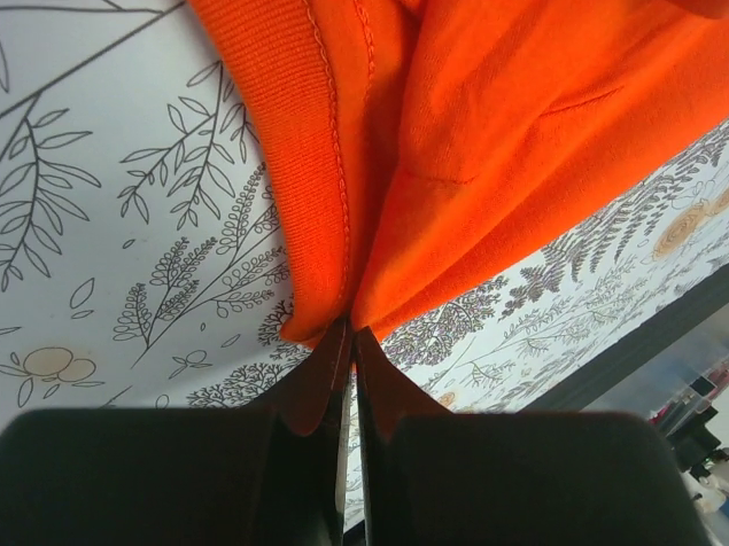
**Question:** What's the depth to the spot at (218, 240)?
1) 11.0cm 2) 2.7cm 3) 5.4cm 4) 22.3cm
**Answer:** 1

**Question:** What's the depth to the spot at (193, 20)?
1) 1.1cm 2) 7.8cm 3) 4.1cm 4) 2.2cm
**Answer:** 2

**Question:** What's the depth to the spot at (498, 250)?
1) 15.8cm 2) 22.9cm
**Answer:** 1

